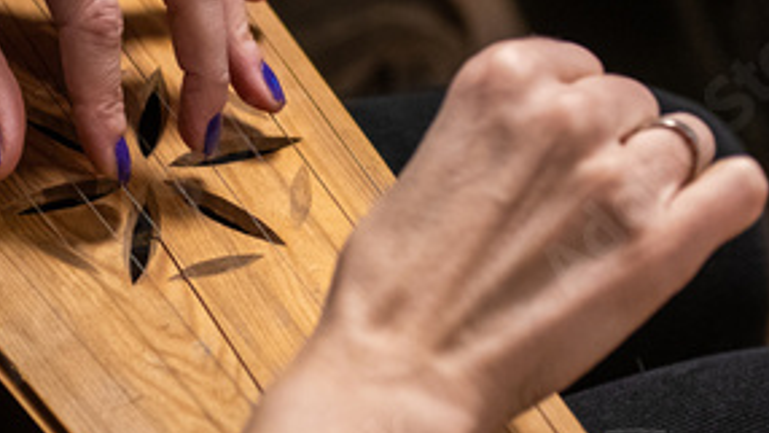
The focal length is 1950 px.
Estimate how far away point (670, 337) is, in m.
0.739
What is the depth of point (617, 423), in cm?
63.8
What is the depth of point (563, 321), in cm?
51.7
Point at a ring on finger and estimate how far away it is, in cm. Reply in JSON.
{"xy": [684, 135], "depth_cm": 53.7}
